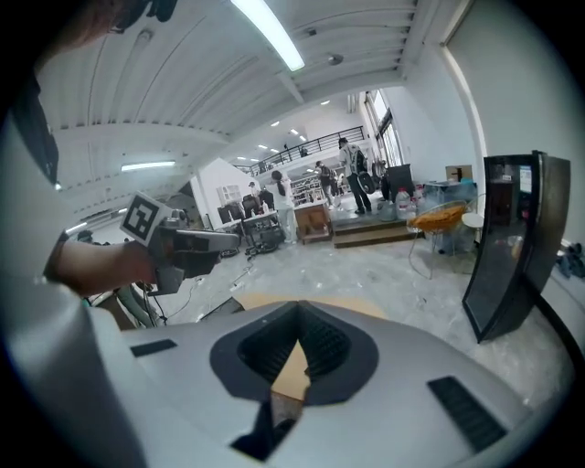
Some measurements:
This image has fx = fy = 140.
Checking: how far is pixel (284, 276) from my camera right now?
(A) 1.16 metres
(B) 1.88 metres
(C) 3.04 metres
(B)
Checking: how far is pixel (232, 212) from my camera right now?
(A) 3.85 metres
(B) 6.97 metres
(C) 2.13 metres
(A)
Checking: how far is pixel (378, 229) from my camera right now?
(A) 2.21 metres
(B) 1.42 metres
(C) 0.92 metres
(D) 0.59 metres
(A)
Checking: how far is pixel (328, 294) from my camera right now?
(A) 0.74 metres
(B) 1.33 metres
(B)
